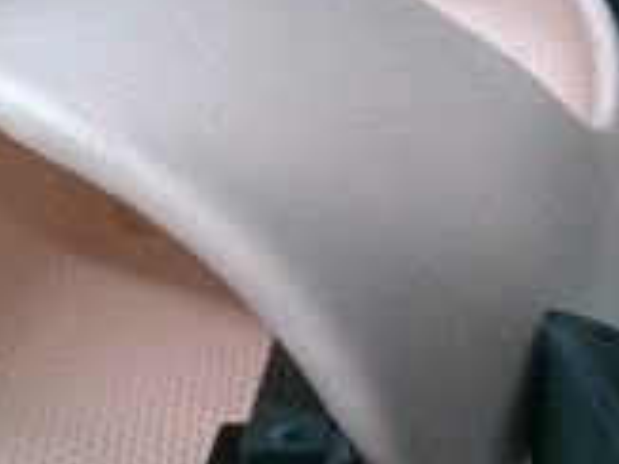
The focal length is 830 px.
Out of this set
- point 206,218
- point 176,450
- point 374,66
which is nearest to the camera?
point 206,218

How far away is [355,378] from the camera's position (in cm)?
7.7

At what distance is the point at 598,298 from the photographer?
0.13m

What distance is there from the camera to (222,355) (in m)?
0.17

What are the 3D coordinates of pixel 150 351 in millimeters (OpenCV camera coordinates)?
(-32, 25, 170)

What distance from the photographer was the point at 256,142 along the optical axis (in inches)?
3.32

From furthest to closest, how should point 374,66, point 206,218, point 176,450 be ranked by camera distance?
point 176,450 > point 374,66 > point 206,218

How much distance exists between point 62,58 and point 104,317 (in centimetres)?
9.3

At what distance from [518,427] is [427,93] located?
4.3cm

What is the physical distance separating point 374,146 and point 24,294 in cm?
10.0

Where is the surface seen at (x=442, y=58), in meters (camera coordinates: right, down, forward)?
(0.018, -0.023, 0.112)

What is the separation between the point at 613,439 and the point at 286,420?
3.0 cm

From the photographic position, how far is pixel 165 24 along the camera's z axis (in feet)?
0.31

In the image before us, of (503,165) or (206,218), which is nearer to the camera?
(206,218)

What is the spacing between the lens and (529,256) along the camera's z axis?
0.11 metres

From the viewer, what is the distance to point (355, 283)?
8.1 centimetres

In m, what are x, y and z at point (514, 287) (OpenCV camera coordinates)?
(0.025, 0.007, 0.100)

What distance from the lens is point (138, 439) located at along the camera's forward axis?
6.31 inches

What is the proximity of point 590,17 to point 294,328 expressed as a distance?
0.12 meters

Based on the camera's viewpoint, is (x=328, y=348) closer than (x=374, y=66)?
Yes

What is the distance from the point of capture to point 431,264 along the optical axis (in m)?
0.09

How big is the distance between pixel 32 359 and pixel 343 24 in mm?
98

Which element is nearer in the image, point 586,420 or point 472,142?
point 586,420
